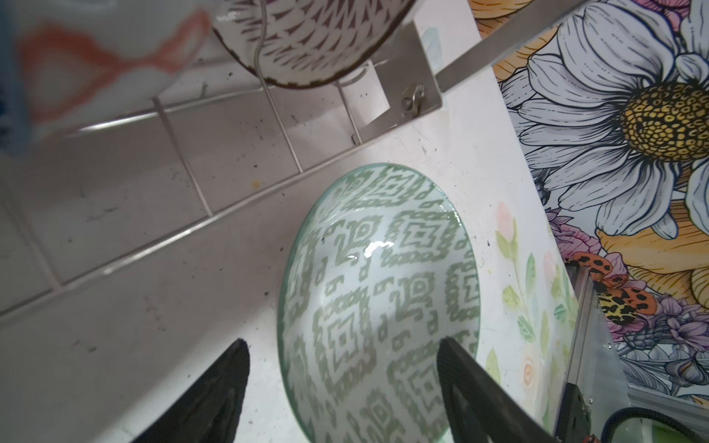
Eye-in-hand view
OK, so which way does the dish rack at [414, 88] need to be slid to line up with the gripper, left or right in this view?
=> left
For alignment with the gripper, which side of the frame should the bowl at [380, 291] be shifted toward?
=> left
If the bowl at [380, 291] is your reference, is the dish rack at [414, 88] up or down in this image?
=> up
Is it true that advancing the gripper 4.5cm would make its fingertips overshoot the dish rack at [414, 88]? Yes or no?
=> no
